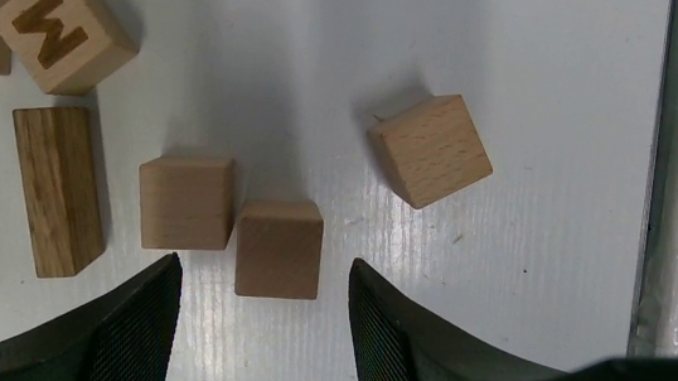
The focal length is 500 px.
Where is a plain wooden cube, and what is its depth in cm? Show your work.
Pixel: (279, 249)
Opposite edges: (237, 248), (320, 250)
Span in pixels = sqrt((320 - 237)**2 + (250 - 248)**2) = 83 px
Real span ~ 2.9 cm
Depth = focal length * real span / span in pixels = 500 * 2.9 / 83 = 17.5 cm
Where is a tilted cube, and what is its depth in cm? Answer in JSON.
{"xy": [431, 150], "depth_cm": 16.6}
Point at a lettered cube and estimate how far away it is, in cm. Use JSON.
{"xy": [64, 28], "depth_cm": 15.8}
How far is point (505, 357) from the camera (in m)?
0.078
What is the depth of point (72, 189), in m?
0.175
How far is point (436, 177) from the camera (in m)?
0.168
